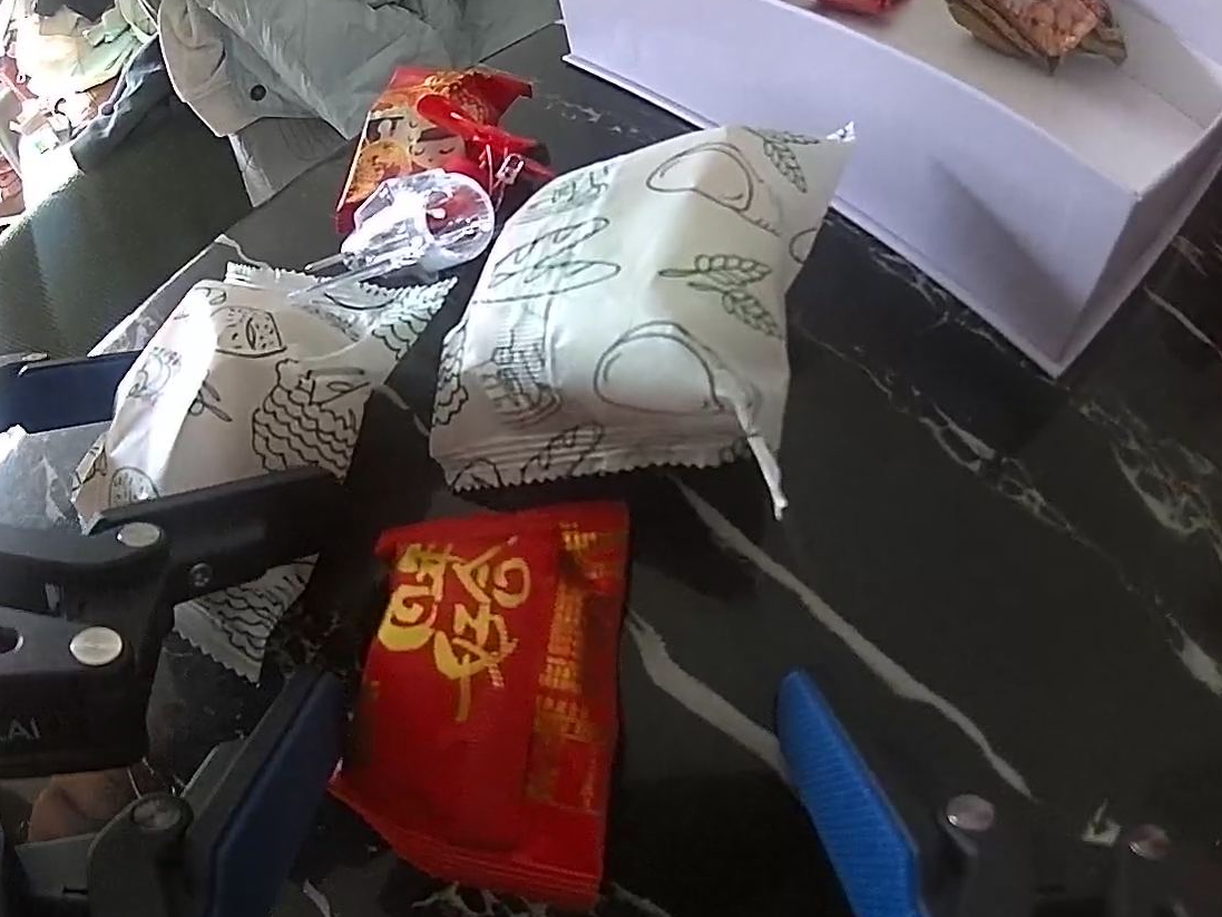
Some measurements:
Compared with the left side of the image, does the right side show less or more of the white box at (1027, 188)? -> More.
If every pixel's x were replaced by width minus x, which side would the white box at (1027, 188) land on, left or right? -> Left.
